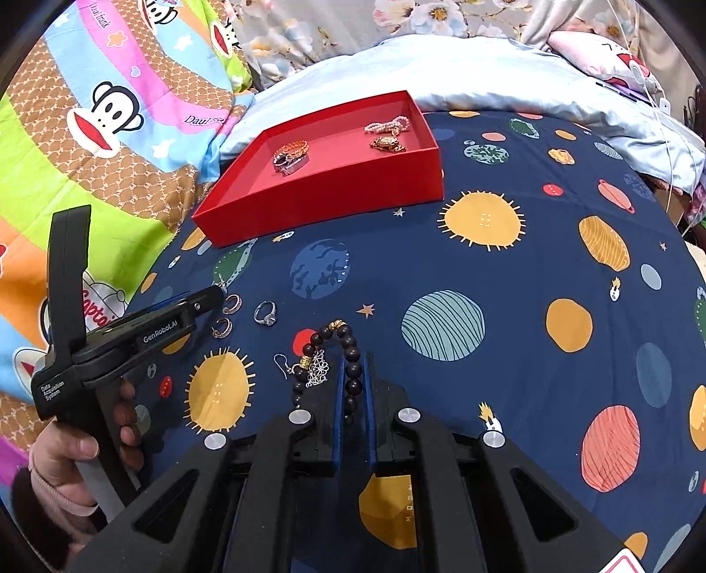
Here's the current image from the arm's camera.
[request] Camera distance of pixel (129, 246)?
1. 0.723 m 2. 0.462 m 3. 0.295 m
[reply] 3. 0.295 m
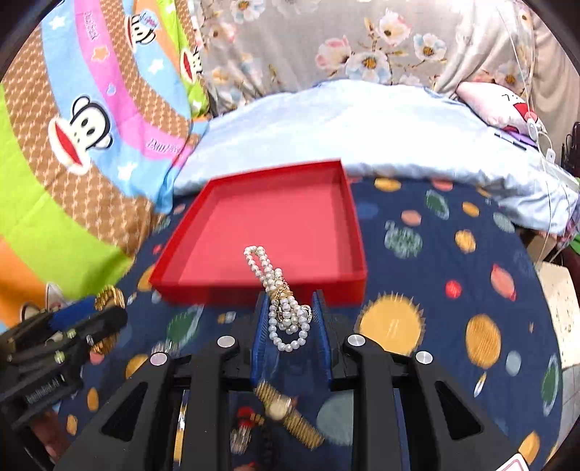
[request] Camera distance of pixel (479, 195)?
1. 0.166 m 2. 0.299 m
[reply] 2. 0.299 m
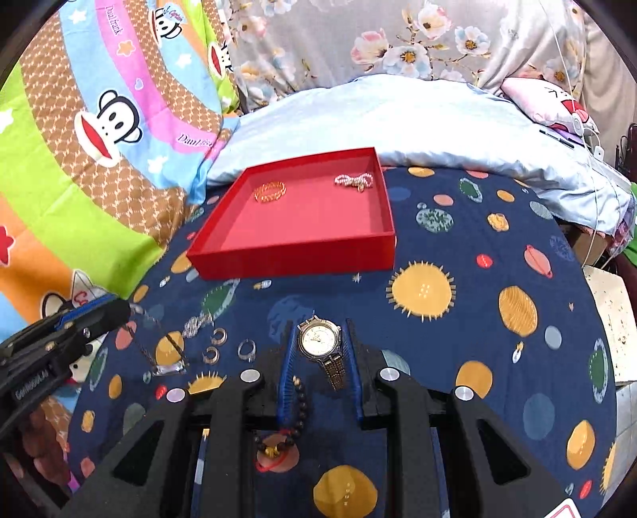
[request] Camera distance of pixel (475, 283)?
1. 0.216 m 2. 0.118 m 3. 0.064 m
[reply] 1. 0.216 m
